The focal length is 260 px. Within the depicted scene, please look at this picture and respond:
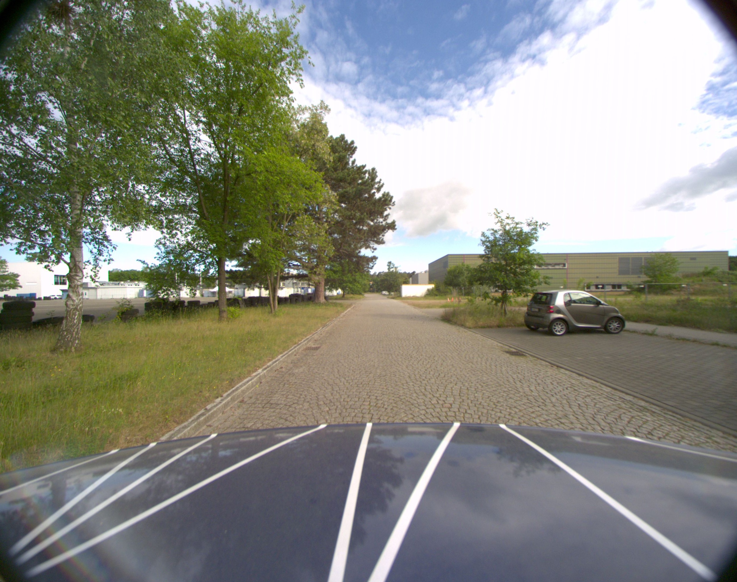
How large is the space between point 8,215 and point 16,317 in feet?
14.4

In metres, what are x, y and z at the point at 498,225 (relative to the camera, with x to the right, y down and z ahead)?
(6.23, -3.30, 12.54)

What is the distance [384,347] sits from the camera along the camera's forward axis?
25.7ft

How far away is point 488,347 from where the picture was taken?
812 centimetres

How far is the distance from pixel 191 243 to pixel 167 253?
39.0 inches

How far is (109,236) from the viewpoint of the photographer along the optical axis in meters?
5.04

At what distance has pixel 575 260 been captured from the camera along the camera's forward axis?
6314 centimetres

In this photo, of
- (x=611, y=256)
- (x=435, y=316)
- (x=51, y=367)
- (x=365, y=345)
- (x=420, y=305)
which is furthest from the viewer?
(x=611, y=256)

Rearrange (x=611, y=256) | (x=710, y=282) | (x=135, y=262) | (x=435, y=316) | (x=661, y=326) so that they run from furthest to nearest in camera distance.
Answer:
(x=611, y=256) → (x=710, y=282) → (x=435, y=316) → (x=135, y=262) → (x=661, y=326)

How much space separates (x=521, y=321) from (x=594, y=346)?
148 inches

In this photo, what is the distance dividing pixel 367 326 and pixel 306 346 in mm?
4588

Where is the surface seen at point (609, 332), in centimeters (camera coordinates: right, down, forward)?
(806, 130, 871)

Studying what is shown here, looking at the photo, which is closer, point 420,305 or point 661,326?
point 661,326

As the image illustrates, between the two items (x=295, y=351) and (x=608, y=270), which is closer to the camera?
(x=295, y=351)

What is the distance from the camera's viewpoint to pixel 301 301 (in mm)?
28400

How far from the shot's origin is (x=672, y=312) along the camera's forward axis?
40.2 ft

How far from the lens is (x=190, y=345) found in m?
6.83

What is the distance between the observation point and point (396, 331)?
35.2ft

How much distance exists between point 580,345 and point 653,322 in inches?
227

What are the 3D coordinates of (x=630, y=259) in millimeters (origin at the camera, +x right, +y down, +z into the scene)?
(63502, -8273, 63107)

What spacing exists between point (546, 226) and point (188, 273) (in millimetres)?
16682

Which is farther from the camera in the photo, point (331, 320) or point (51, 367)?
point (331, 320)

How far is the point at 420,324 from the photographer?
43.2 feet
